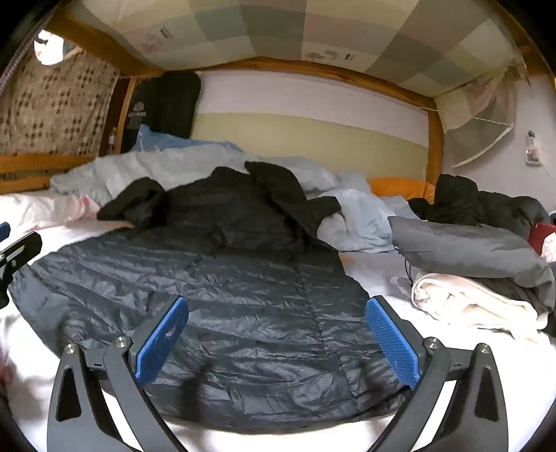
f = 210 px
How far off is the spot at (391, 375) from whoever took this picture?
110 millimetres
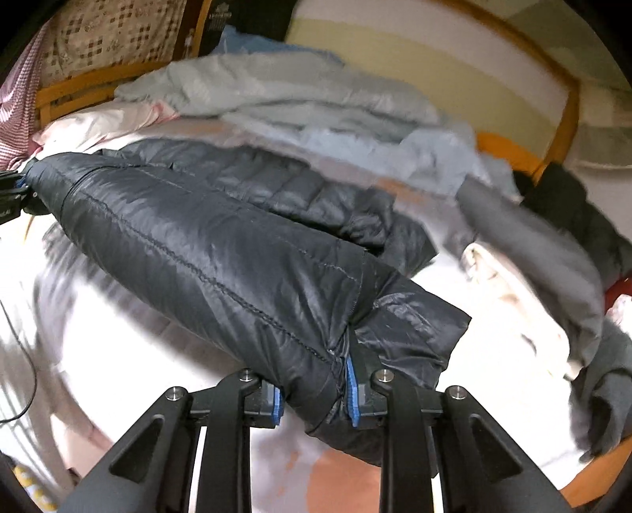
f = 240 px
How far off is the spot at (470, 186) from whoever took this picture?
301 millimetres
